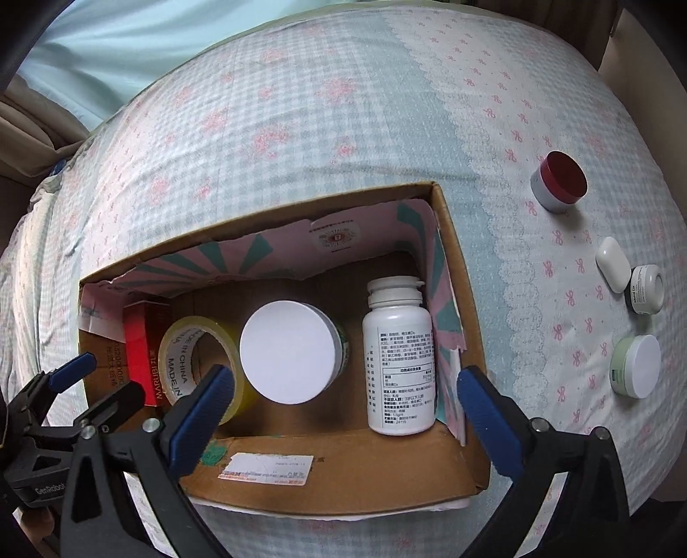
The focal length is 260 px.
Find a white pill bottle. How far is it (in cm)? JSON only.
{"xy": [397, 361], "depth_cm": 15.9}
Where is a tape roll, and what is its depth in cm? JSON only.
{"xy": [196, 365], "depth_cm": 22.9}
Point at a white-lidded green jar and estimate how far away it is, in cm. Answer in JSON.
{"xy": [288, 350], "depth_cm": 16.1}
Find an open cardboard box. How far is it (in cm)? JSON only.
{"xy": [468, 301], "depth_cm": 11.0}
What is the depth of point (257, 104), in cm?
25.8
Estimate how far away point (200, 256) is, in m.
0.159
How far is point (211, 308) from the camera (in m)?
0.228
